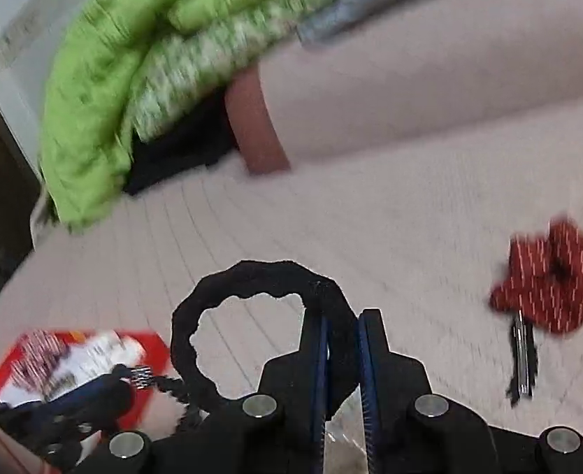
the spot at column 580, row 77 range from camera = 45.3 cm
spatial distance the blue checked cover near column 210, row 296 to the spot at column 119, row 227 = not in view
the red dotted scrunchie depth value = 24.3 cm
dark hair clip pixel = column 522, row 361
